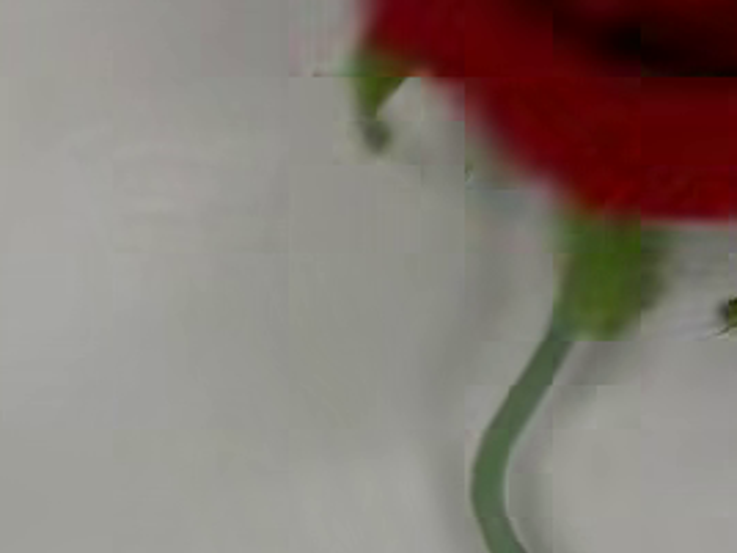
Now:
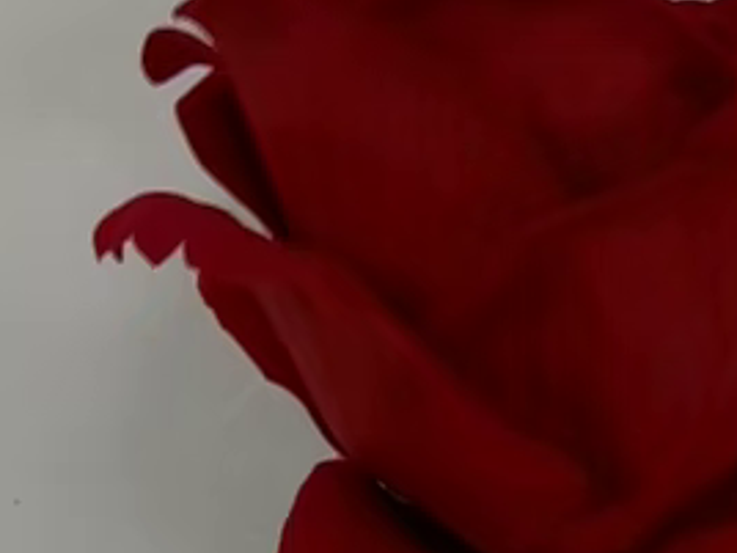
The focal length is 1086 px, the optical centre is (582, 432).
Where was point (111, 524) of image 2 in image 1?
[102, 47]
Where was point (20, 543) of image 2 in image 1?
out of view
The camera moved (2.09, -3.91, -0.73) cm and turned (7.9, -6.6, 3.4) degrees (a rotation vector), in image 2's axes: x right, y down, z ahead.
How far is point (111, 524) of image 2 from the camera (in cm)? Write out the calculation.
Same point in image 1: (102, 47)
Lens distortion: small
Without the rotation = (102, 47) rotated by (-7.9, 6.6, -3.4) degrees = (243, 244)
Disparity in y = 244 - 524 = -280 px
Pixels from centre = 244 - 432 = -188 px
Depth = (focal length · move down - pixels from centre · move ahead) / disparity = (1086 · (-3.91) - (-188) · (-0.73)) / (-280) = (-4246.26 - 137.24) / (-280) = -4383.5 / (-280) = 15.7 cm
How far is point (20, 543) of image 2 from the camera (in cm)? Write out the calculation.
Same point in image 1: out of view, so can't triangulate
Estimated depth ≈ 15.5 cm
